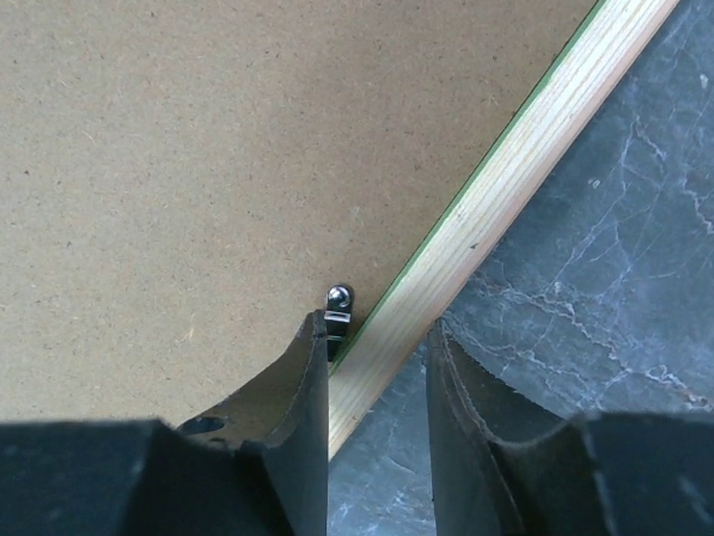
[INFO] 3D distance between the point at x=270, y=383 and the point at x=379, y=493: 4.1 inches
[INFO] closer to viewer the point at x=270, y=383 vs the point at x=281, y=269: the point at x=270, y=383
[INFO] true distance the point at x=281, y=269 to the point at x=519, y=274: 2.9 inches
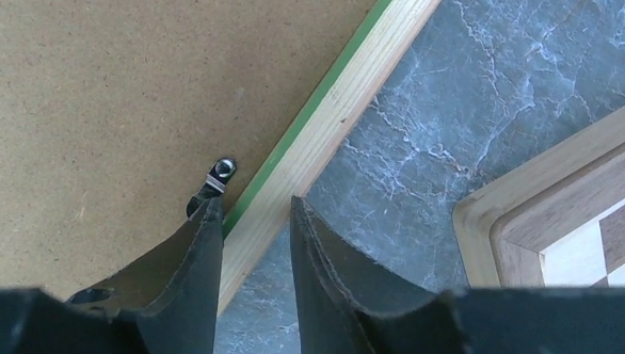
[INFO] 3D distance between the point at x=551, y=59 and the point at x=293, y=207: 5.9 inches
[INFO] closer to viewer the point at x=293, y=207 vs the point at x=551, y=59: the point at x=293, y=207
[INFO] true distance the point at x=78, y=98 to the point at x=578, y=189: 7.7 inches
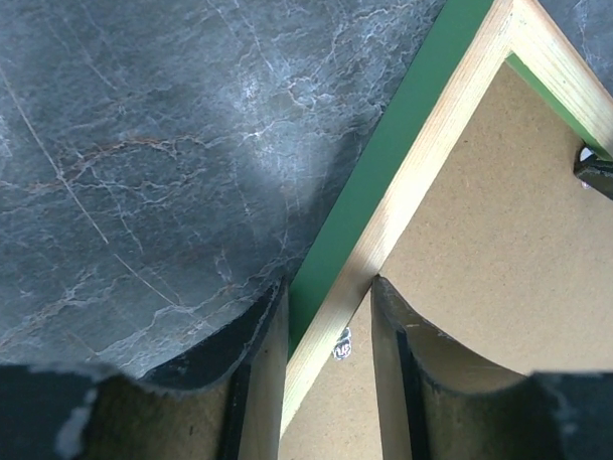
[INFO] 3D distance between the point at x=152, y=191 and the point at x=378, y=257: 2.7 inches
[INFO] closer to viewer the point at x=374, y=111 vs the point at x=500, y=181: the point at x=374, y=111
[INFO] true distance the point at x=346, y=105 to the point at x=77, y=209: 3.1 inches
